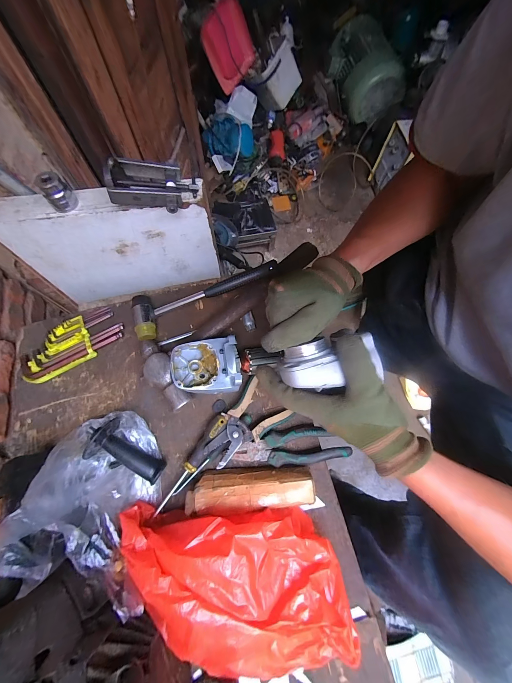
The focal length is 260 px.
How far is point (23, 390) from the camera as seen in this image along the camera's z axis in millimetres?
444

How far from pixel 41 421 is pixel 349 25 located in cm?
254.5

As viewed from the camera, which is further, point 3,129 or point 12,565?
point 3,129

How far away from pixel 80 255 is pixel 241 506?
0.525m

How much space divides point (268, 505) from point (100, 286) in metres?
0.560

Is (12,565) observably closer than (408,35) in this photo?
Yes

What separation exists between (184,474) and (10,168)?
0.622m

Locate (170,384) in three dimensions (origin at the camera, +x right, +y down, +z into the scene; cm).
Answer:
(-13.5, 6.7, 40.9)

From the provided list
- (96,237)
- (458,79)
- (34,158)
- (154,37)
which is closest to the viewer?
(458,79)

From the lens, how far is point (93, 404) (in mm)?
433

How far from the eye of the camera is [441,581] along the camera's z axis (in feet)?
0.895

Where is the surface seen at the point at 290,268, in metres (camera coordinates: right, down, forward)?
(0.059, -0.126, 0.448)

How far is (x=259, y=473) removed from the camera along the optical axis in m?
0.385

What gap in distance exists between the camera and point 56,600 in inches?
9.81

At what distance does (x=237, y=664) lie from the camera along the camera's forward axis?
28.3 centimetres

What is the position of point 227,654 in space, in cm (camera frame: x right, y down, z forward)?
(-3.1, 33.4, 27.6)

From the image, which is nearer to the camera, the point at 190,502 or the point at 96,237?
the point at 190,502

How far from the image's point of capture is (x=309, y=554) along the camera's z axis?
1.073 ft

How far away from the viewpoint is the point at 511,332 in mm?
255

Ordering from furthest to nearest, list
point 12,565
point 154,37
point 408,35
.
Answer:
point 408,35
point 154,37
point 12,565

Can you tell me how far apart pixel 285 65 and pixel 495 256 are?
5.584ft

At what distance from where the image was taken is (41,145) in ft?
1.886

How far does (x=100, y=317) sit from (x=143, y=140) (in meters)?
0.621
